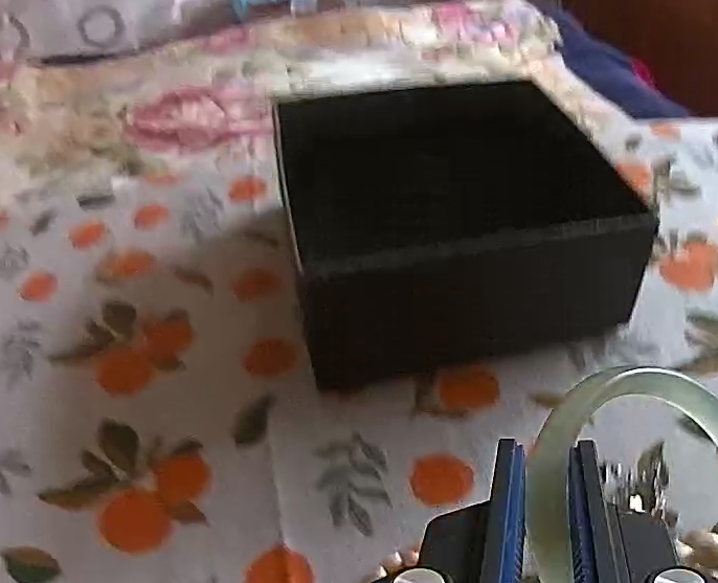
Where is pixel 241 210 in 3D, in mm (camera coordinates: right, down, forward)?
(-60, -40, 320)

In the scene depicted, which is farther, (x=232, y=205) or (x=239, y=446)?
(x=232, y=205)

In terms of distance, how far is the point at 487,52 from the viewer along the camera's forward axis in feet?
4.094

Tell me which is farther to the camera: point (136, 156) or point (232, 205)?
point (136, 156)

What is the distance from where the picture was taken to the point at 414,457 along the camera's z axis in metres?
0.210

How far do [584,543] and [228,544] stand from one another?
137 millimetres

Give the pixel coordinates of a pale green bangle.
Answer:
(658, 415)

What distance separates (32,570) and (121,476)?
48 millimetres

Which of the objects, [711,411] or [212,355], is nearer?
[711,411]

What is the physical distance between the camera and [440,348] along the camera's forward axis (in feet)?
0.741

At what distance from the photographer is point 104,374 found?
9.68 inches

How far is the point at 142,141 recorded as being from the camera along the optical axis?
101.6 cm

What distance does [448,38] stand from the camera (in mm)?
1304

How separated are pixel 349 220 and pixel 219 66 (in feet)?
3.454

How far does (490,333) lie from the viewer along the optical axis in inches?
8.94

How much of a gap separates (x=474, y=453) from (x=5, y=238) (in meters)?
0.276

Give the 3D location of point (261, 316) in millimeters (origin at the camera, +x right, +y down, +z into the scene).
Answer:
(-41, 10, 264)

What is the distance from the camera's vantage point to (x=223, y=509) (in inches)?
7.86

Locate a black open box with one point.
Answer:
(465,236)
